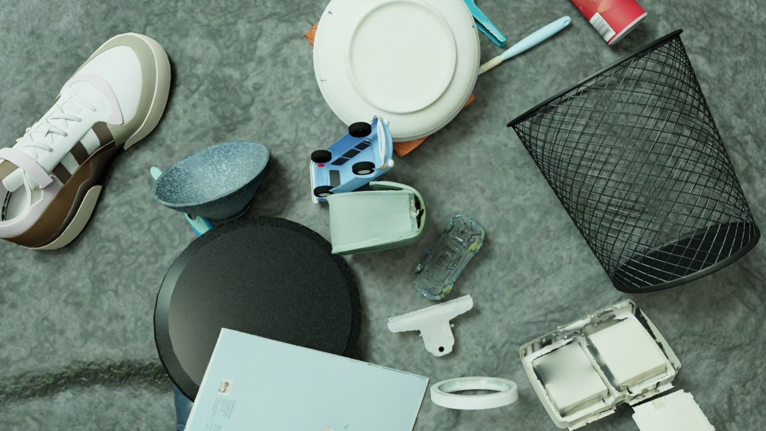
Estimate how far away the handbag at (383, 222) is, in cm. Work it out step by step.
Opposite edges: (329, 217), (428, 217)
True size ~ 10.8 cm
Size in pixels = 428 - 329 = 99 px
Focal length ~ 550 px
Depth = focal length * true size / size in pixels = 550 * 10.8 / 99 = 60.0 cm
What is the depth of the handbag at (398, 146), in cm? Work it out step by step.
Opposite edges: (318, 21), (417, 146)
True size ~ 18.2 cm
Size in pixels = sqrt((417 - 318)**2 + (146 - 21)**2) = 159 px
Depth = focal length * true size / size in pixels = 550 * 18.2 / 159 = 63.0 cm
